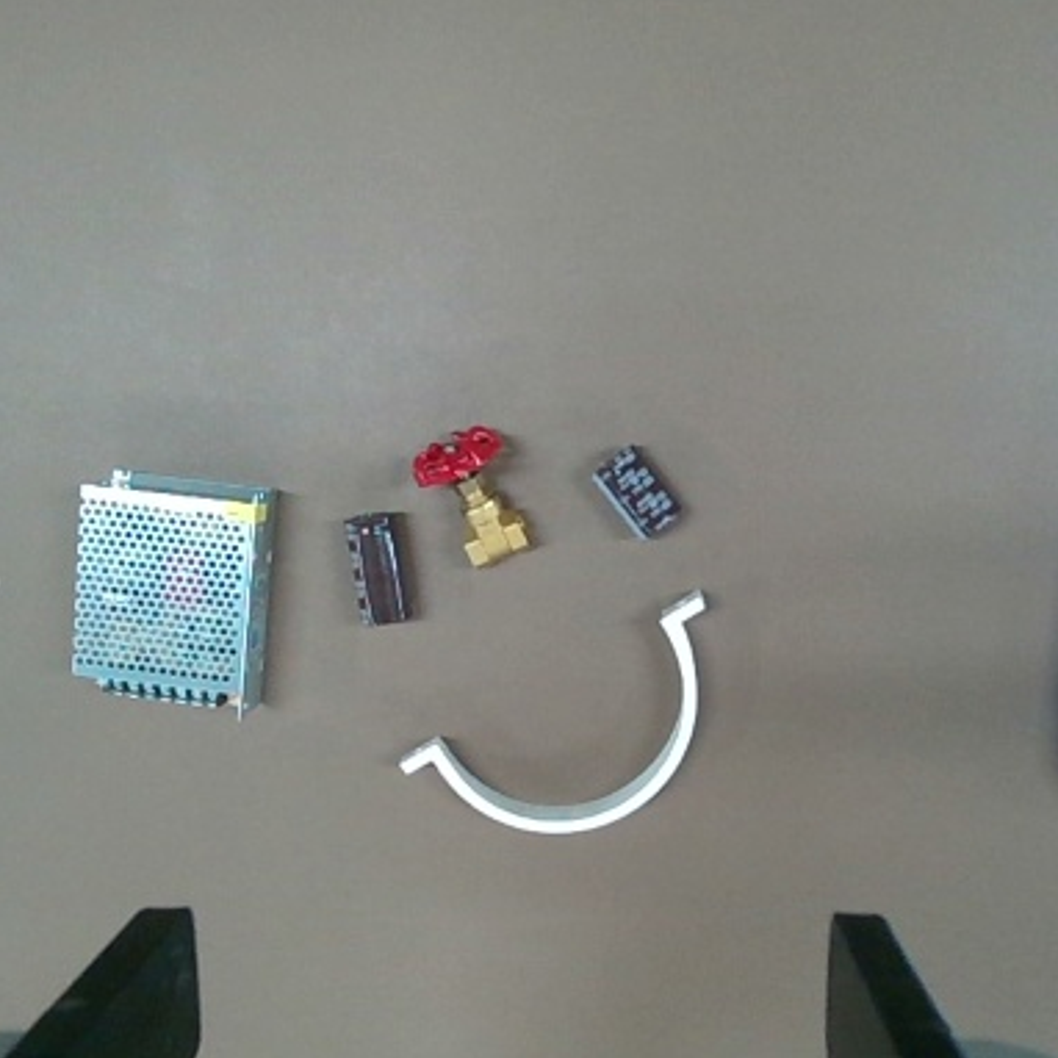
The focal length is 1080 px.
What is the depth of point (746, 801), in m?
0.640
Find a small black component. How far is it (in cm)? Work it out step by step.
Pixel: (630, 483)
Edges: (610, 458), (665, 531)
Size in pixels = √((665 − 610)² + (531 − 458)²) = 91 px
Actual size ≈ 5.1 cm
Depth = focal length × actual size ÷ size in pixels = 1080 × 5.1 ÷ 91 = 60.5 cm
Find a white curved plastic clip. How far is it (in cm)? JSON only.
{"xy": [549, 818], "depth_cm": 63.1}
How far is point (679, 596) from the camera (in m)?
0.624
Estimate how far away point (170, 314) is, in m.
0.614
